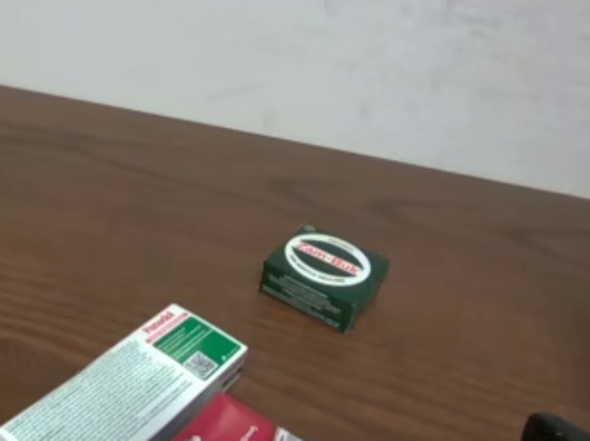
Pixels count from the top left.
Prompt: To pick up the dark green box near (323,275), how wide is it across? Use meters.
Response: 0.066

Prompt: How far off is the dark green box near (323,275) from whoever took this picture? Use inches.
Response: 15.1

